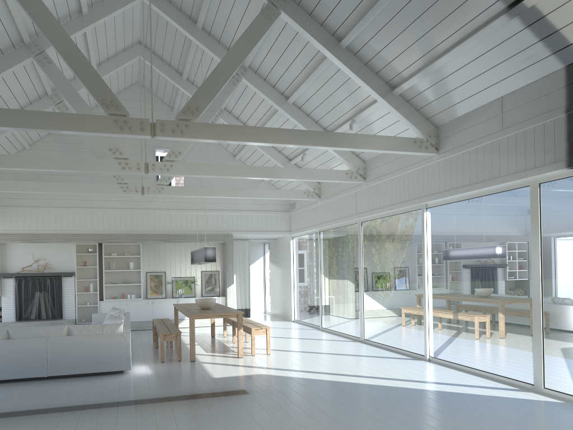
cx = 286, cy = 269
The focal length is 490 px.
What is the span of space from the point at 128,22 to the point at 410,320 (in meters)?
7.54

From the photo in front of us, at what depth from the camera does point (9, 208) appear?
38.2 ft

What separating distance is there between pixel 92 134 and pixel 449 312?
209 inches

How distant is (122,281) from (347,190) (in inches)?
255

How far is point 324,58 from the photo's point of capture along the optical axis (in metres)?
7.28

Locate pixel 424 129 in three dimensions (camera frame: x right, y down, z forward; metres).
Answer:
(2.00, -2.02, 7.11)

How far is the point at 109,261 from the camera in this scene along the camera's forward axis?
12782mm

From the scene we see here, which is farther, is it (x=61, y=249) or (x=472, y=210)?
(x=61, y=249)

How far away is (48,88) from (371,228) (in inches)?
265

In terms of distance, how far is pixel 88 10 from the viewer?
7.91 m

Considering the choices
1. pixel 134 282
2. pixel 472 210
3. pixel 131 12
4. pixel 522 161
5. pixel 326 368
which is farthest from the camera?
pixel 134 282

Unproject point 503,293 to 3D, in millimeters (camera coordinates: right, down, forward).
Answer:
(2674, 295, 6084)

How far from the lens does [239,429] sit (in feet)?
14.6

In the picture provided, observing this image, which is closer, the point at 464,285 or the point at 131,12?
the point at 464,285

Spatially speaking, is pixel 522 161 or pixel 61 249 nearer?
pixel 522 161

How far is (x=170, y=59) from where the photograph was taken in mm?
10305

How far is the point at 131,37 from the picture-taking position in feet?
32.8

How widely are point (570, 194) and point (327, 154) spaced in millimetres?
5566

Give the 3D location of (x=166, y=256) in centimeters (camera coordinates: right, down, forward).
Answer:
(-318, -33, 1308)

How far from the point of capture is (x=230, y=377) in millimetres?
6670

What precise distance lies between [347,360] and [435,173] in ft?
10.3

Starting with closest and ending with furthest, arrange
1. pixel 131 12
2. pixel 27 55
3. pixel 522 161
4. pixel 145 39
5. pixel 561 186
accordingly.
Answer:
pixel 561 186 → pixel 522 161 → pixel 27 55 → pixel 131 12 → pixel 145 39

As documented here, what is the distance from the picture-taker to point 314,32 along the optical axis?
6601mm
